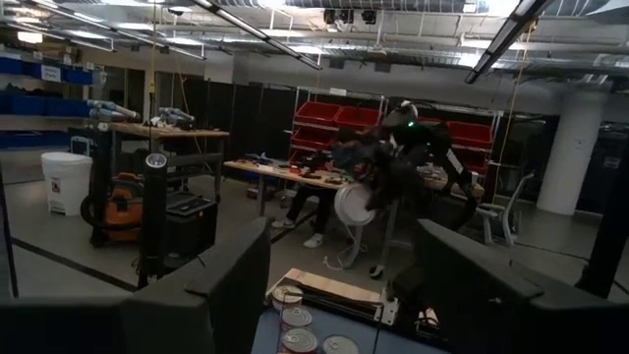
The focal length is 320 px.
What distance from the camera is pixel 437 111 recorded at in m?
4.597

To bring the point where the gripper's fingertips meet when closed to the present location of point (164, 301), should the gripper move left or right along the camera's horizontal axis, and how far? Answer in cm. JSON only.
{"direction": "left", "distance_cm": 3.7}

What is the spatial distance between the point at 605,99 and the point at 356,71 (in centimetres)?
371.2

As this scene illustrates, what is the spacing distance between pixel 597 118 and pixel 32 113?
8000mm

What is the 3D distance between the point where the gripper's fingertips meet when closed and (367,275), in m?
2.954

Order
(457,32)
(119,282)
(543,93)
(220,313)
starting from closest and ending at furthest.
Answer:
1. (220,313)
2. (119,282)
3. (457,32)
4. (543,93)

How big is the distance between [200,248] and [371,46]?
11.701ft

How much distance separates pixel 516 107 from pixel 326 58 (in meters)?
3.040

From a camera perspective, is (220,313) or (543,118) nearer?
(220,313)

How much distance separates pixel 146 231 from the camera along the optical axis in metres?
1.999

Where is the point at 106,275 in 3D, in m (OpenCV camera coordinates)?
(-1.564, 0.713, 2.348)

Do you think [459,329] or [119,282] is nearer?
[459,329]

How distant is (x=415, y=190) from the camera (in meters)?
0.628

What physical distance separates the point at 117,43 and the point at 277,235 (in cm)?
405.8

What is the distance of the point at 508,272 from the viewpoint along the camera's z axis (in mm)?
69

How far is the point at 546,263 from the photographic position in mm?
3781

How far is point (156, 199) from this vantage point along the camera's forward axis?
195.4 cm

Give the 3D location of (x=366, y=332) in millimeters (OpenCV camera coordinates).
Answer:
(130, 400, 831)

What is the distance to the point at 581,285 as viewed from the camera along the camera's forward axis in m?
0.687

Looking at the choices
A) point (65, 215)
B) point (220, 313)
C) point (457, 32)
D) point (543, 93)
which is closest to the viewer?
point (220, 313)

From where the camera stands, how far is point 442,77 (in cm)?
491.3

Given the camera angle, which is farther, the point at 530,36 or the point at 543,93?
the point at 543,93

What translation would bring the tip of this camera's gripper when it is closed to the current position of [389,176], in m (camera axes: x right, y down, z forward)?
(0.138, -0.026, 0.534)

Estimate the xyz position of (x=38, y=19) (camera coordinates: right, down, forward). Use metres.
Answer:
(-3.979, -2.306, 4.522)

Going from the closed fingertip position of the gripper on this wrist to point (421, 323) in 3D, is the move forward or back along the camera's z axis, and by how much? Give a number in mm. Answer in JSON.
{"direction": "forward", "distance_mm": 750}

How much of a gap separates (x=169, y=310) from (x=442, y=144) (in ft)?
2.431

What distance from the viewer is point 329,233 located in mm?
3696
